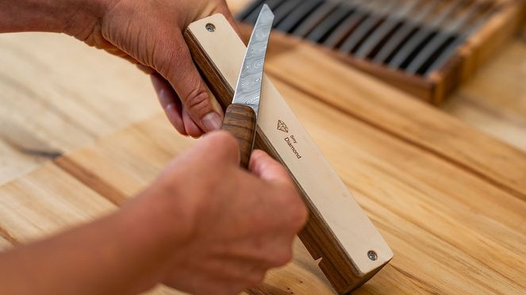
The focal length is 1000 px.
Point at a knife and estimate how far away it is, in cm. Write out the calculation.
Pixel: (250, 88)
Edges: (242, 166), (266, 4)
Size in pixels = sqrt((266 - 242)^2 + (166 - 4)^2) = 164 px
True size ≈ 14.5 cm
Depth = focal length * true size / size in pixels = 1000 * 14.5 / 164 = 88.4 cm
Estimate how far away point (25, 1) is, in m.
0.994
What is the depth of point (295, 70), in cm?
122.3
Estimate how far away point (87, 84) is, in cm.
123.0
